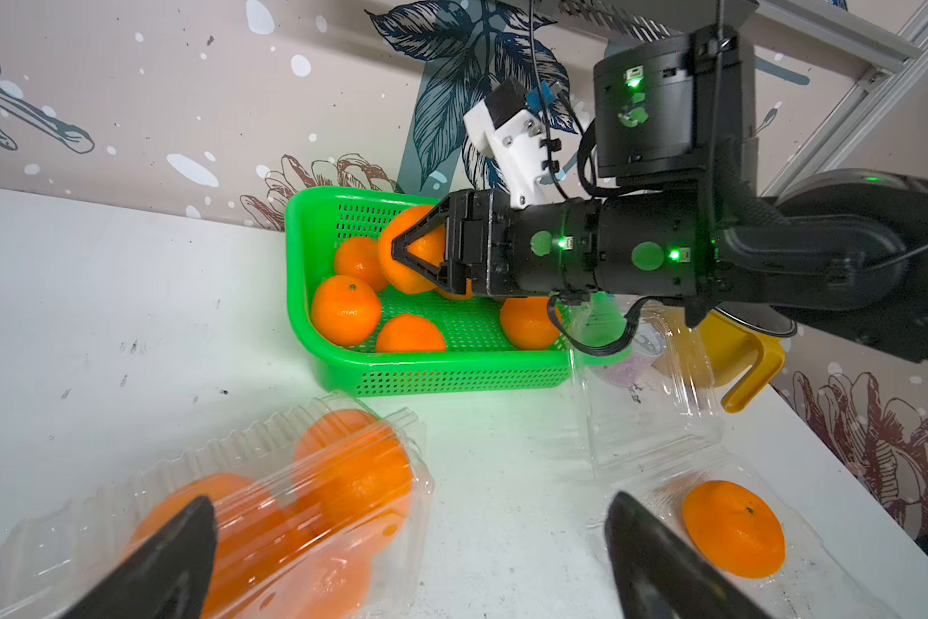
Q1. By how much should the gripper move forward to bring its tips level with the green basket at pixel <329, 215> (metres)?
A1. 0.422

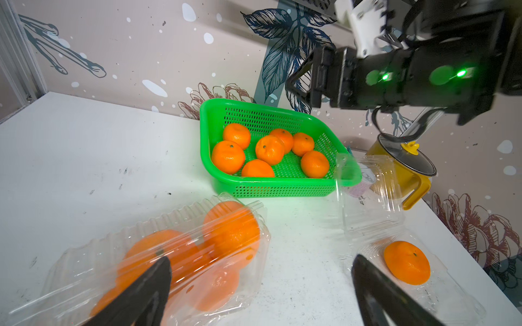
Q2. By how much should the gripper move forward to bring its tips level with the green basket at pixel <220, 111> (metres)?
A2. 0.421

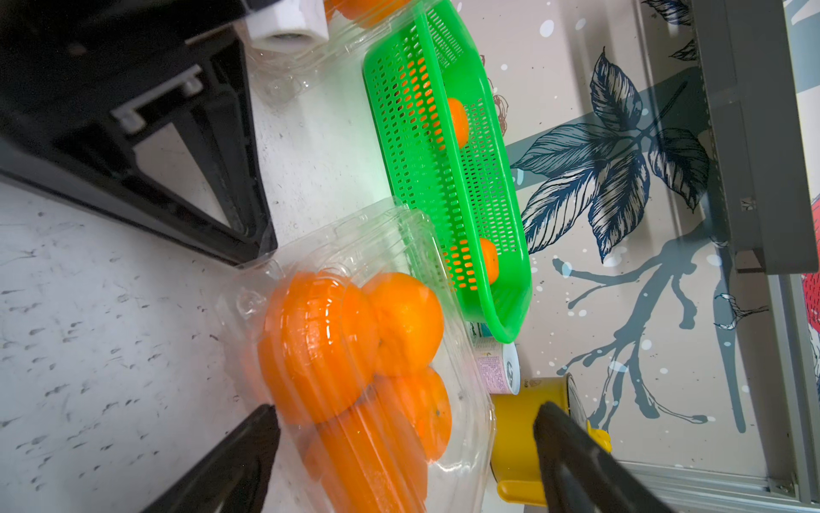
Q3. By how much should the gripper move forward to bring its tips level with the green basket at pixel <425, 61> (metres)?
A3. 0.255

